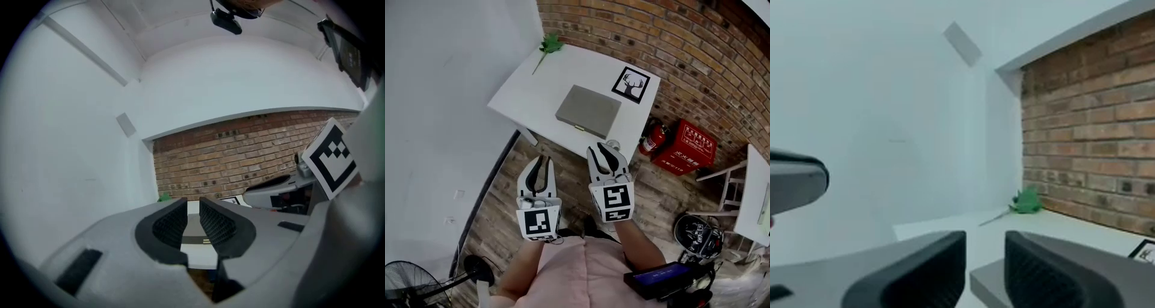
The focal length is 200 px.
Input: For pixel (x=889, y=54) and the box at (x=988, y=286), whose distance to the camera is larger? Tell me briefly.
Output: Farther: pixel (x=889, y=54)
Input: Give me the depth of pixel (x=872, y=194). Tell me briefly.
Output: It's roughly 842 mm from the lens.
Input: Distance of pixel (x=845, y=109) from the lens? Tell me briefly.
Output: Somewhere near 789 mm.
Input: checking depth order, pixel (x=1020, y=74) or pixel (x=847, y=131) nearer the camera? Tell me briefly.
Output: It looks like pixel (x=847, y=131) is nearer.
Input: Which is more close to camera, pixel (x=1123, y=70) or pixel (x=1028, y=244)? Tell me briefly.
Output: Pixel (x=1028, y=244) is the nearer one.
